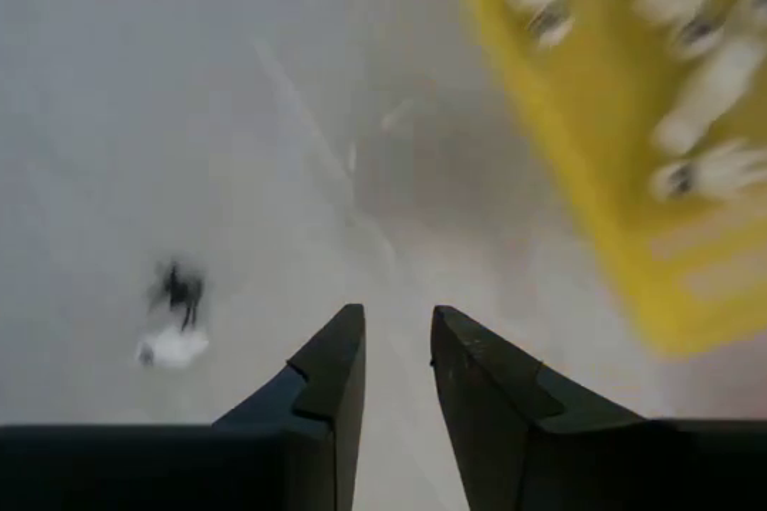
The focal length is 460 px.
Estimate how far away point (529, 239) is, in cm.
17.5
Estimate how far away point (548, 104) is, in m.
0.157
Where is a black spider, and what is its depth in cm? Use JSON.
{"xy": [179, 286], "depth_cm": 21.6}
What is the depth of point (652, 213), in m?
0.157
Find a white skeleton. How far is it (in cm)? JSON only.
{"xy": [732, 168], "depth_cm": 14.4}
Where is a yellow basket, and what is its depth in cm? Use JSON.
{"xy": [713, 264], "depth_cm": 13.2}
